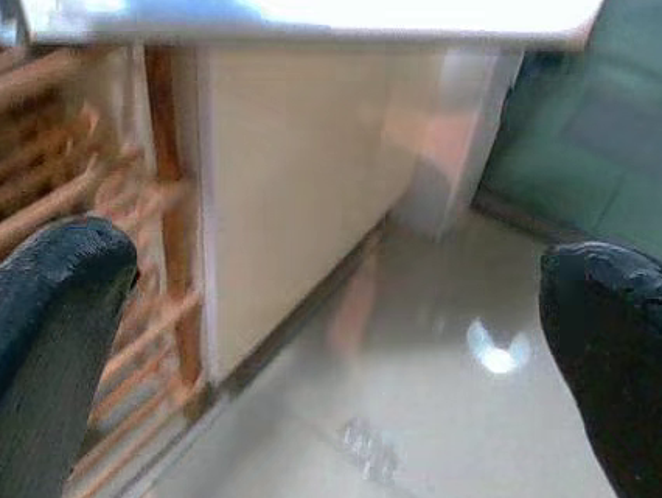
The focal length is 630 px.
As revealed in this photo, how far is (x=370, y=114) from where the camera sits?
0.836 metres

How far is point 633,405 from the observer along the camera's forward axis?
3.27 inches

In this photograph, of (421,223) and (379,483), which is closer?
(379,483)

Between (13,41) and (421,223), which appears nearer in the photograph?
(13,41)

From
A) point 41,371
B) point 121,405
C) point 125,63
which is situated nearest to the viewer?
point 41,371

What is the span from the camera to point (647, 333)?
0.254 feet

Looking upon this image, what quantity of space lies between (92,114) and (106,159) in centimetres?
5.7

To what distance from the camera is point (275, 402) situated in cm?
93.8

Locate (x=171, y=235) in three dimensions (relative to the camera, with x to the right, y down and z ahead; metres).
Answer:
(-0.165, -0.014, 0.640)

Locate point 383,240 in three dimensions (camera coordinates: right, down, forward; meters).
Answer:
(0.092, -0.017, 1.154)

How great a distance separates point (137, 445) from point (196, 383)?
0.111m

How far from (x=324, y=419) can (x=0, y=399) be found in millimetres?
899

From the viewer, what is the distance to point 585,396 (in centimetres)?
9.4

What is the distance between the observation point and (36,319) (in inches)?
2.61

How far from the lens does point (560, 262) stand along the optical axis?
0.096 m

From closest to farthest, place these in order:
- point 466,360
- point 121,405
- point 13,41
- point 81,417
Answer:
point 81,417
point 13,41
point 121,405
point 466,360

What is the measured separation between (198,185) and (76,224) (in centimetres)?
53.0

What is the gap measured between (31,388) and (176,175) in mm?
544

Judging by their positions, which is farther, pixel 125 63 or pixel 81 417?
pixel 125 63

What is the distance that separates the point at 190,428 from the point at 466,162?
590 millimetres

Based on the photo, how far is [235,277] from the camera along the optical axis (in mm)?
741

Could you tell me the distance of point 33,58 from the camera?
41.3 centimetres

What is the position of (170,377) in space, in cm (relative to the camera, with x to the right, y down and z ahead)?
(-21.0, 16.5, 81.6)
